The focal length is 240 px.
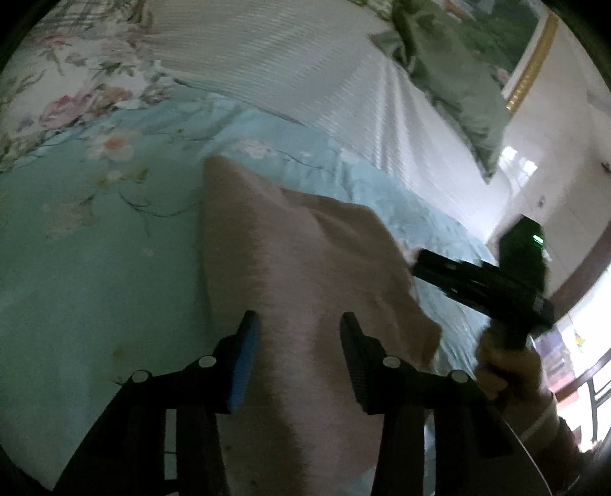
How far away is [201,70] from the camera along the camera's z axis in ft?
1.245

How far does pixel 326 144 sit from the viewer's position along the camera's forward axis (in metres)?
0.506

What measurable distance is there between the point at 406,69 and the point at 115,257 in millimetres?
684

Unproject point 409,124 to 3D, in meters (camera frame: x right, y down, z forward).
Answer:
(0.298, -0.358, 0.523)

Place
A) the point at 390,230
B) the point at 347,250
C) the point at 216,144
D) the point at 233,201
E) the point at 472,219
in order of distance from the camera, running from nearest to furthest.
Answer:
the point at 233,201, the point at 347,250, the point at 216,144, the point at 390,230, the point at 472,219

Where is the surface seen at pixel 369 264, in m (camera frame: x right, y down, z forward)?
(0.074, 0.008, 0.245)

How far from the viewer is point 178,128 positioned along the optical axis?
0.305 m

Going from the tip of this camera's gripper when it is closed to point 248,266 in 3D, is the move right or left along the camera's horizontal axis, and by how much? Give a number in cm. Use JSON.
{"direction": "left", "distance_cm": 3.7}

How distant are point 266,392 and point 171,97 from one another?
510 millimetres

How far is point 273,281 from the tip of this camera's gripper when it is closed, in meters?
0.043

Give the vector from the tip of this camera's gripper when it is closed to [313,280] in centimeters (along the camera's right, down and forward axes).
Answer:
(1.1, -1.5, 6.5)

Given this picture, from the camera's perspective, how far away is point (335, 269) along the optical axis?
0.221 meters

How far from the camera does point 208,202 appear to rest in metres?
0.208

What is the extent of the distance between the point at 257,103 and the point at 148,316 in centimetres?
50.8

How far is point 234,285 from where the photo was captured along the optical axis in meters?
0.158

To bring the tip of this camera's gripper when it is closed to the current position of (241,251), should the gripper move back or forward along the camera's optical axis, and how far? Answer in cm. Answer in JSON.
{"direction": "forward", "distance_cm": 4.3}

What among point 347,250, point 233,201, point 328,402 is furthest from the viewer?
point 347,250

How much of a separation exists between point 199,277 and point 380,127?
57.1cm

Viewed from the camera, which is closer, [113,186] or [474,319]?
[113,186]

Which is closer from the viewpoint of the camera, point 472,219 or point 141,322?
point 141,322

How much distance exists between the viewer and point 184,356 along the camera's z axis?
140 millimetres

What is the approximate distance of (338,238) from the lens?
256 mm

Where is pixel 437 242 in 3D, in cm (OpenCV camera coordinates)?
(33.4, -3.4, 51.1)

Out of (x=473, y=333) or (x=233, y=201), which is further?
(x=473, y=333)

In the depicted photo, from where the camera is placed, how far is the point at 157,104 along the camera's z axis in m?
0.313

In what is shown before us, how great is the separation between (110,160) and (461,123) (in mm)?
851

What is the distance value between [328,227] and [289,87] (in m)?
0.396
